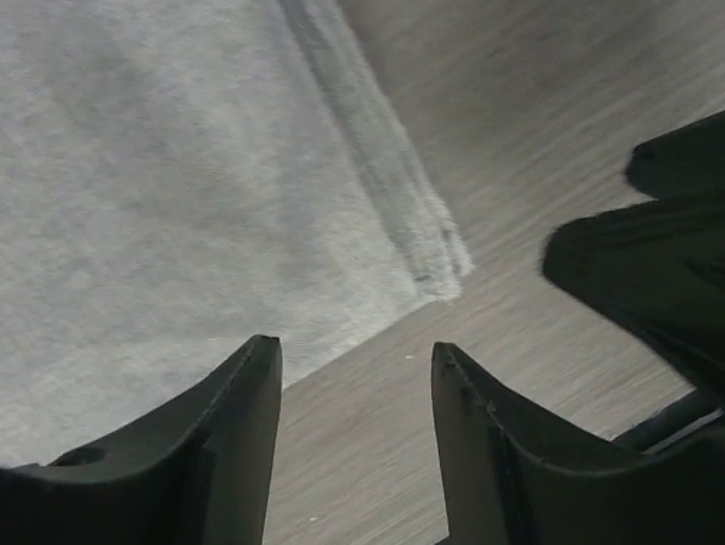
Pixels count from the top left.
### what's the gap in depth from the surface at (103, 182) to the surface at (347, 494)
Answer in metres.
0.079 m behind.

### I'm checking: the surface at (175, 337) further than 0.09 m from the camera? Reply YES or NO.
YES

### Now find how far the surface at (424, 70) is from the surface at (343, 105). Answer in metres.
Close to 0.029 m.

### Depth of the surface at (424, 70) from the viewer? Answer in metres.
I'd estimate 0.183 m.

### Looking at this photo, what's the depth of the surface at (348, 142)? Answer in metres.
About 0.187 m.

